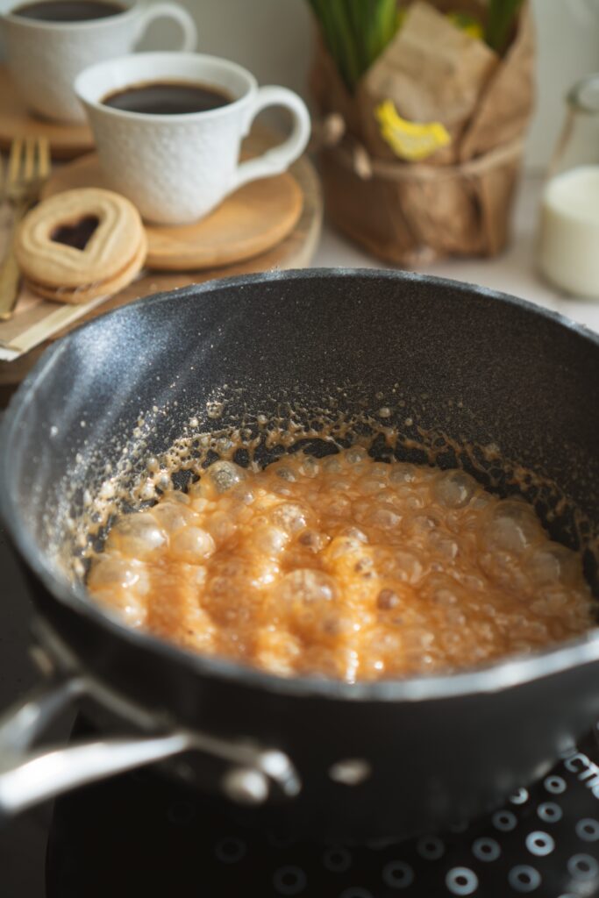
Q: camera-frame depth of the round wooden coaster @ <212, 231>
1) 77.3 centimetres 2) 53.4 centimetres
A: 1) 77.3 centimetres
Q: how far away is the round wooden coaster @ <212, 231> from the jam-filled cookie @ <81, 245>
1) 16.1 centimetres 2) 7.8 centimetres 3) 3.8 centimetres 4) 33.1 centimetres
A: 2) 7.8 centimetres
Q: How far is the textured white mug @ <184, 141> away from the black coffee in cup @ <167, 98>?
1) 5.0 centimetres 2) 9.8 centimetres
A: 1) 5.0 centimetres
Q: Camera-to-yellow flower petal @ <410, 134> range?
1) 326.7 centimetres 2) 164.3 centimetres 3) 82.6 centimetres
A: 3) 82.6 centimetres
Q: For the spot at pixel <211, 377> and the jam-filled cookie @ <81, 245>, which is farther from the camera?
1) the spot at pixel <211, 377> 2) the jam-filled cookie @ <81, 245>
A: 2) the jam-filled cookie @ <81, 245>
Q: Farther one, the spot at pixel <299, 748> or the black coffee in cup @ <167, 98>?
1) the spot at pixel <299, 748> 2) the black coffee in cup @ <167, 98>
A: 2) the black coffee in cup @ <167, 98>
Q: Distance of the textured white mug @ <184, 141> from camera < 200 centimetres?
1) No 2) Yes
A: 2) Yes
